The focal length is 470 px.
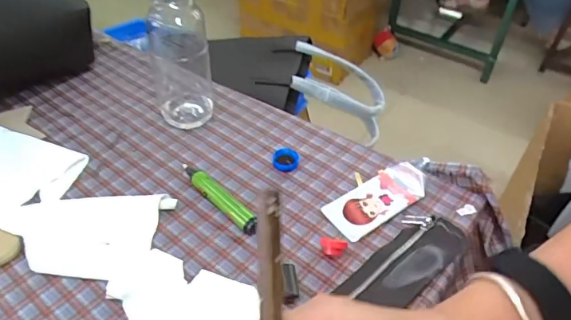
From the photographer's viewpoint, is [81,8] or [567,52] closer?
[81,8]

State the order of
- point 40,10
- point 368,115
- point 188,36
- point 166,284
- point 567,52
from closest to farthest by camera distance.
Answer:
point 166,284 → point 188,36 → point 40,10 → point 368,115 → point 567,52

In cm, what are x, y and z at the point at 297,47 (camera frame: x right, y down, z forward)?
(2.6, -25.2, 103.7)

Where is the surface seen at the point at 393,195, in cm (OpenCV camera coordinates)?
(11.6, 3.8, 50.0)

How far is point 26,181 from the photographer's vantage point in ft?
1.661

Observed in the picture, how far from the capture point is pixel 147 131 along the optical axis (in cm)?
58.5

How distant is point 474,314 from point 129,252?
31.8 centimetres

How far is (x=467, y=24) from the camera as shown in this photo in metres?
2.380

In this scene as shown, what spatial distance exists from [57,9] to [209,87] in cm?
22.3

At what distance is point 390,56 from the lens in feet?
6.859

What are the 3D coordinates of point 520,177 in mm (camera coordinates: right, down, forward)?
(536, 39, 1061)

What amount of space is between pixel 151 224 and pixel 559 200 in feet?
3.065

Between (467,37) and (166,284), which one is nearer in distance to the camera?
(166,284)

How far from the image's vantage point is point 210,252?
45.1cm

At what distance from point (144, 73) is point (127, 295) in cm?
36.7

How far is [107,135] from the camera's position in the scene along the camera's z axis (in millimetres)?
575

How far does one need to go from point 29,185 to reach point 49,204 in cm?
3.9

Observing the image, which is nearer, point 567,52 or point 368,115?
point 368,115

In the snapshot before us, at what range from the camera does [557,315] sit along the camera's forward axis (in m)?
0.244

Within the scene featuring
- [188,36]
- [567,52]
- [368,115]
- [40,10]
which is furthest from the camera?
[567,52]

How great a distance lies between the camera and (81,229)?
1.531ft

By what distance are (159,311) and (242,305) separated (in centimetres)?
7.2

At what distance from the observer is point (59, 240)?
0.458 metres
